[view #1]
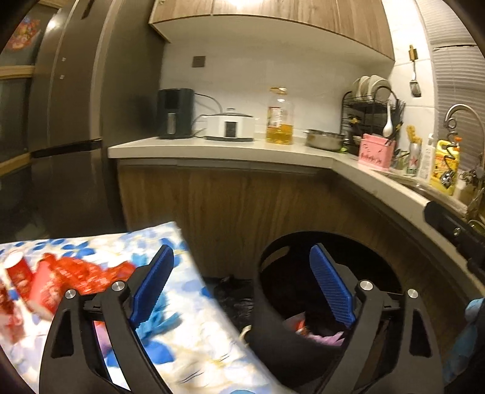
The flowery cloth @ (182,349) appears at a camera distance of 16.7 cm.
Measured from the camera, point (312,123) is 116.7 cm away.
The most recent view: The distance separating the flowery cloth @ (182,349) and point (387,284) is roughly 30.8 cm.
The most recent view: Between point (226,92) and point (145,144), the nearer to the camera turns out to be point (145,144).
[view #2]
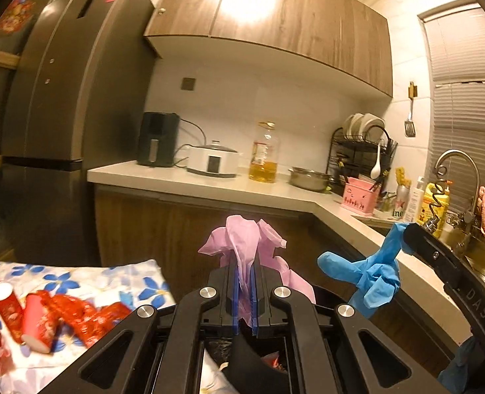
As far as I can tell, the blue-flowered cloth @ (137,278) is 40.0 cm from the camera.
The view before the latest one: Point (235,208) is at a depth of 79.4 cm.
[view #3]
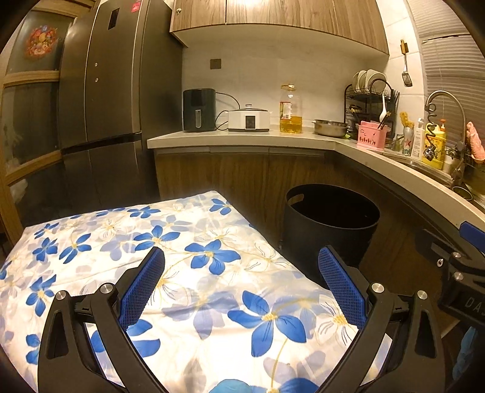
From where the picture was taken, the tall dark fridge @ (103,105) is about 67.7 cm away.
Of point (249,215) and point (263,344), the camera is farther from point (249,215).
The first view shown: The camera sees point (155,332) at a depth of 17.5 cm.
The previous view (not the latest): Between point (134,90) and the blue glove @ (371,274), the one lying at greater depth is point (134,90).
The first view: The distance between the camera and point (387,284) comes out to 20.3 cm.
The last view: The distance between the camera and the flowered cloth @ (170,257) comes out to 30.7 cm.
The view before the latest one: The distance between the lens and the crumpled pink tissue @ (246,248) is 10.4 cm.
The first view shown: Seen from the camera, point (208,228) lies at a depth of 82.8 cm.
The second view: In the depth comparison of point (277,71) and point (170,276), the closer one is point (170,276).
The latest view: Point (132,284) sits 7.0 cm from the camera.
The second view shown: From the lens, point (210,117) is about 121.9 cm away.
